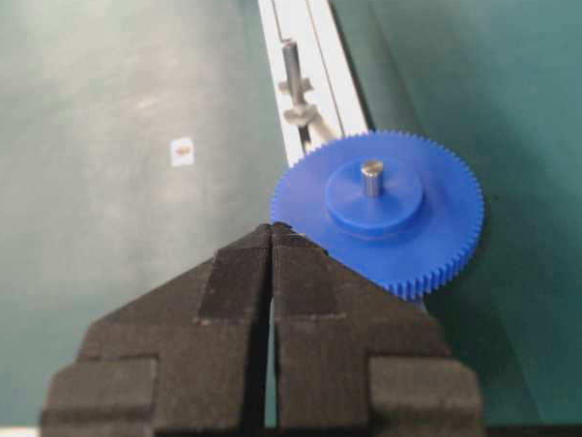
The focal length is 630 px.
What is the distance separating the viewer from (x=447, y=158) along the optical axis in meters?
0.358

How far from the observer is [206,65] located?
1.765 ft

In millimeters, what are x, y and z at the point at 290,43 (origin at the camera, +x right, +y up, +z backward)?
(0, 113, -409)

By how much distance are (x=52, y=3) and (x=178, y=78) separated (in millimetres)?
209

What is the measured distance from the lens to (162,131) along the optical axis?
492mm

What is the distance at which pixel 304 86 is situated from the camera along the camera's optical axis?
1.508 feet

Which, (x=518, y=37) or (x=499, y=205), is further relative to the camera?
(x=518, y=37)

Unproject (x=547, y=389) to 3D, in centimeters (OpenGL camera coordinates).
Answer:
(13.3, -8.8, -32.4)

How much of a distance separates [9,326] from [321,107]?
0.255 metres

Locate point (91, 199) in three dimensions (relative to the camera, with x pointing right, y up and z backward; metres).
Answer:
(-0.145, 0.014, -0.457)

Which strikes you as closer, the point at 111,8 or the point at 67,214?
the point at 67,214

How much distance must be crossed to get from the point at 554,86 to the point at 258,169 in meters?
0.226

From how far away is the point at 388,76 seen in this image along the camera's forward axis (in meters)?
0.495

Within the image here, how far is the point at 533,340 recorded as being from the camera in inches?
13.47

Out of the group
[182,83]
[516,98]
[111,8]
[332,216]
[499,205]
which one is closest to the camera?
[332,216]

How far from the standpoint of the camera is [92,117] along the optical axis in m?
0.516

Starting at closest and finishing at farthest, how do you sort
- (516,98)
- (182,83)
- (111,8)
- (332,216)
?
1. (332,216)
2. (516,98)
3. (182,83)
4. (111,8)

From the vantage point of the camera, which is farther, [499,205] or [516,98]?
[516,98]

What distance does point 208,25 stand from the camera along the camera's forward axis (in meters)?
0.574

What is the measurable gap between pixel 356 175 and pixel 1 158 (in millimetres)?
306

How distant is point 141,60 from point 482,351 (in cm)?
38.3

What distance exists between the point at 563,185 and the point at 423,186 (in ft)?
0.391

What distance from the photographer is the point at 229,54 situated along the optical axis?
542 millimetres
